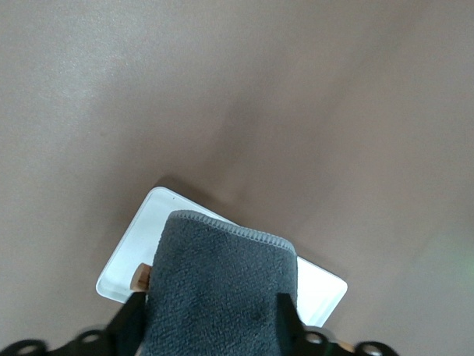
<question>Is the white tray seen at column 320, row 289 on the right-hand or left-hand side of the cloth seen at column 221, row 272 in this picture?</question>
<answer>right</answer>
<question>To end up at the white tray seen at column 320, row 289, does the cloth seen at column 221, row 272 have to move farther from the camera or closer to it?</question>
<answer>farther</answer>
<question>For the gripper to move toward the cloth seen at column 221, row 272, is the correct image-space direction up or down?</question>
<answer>up</answer>
